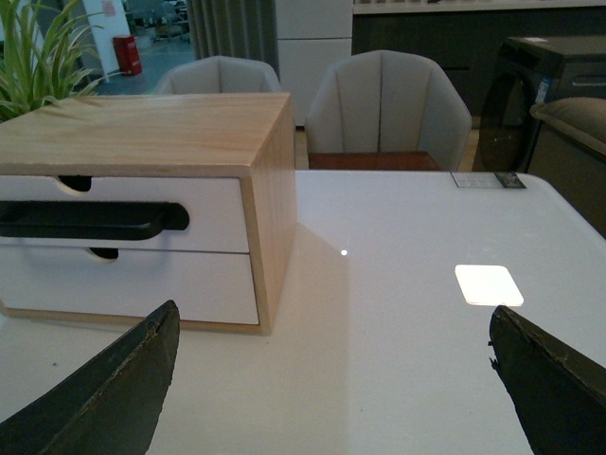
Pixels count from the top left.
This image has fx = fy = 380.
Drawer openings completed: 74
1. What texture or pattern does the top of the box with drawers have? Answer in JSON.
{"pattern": "wood grain"}
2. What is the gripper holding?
The gripper isn't holding anything.
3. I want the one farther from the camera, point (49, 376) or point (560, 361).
point (49, 376)
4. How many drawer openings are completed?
74 drawer openings are completed.
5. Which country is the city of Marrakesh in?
Morocco
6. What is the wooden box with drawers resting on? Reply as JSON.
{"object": "wooden box with drawers", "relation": "on", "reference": "white table"}
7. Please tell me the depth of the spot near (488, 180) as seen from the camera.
about 82.7cm
